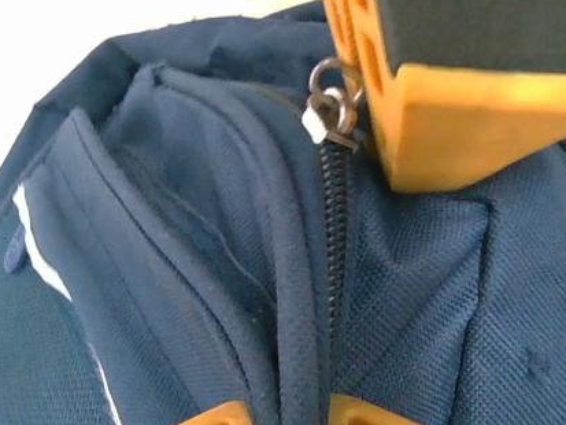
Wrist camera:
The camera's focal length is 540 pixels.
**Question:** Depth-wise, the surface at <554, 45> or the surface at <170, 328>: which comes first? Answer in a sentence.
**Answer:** The closer one is the surface at <554, 45>.

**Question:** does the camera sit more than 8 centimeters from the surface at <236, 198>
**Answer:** yes

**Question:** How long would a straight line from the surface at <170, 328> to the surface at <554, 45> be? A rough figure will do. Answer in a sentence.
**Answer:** That's roughly 9 centimeters.

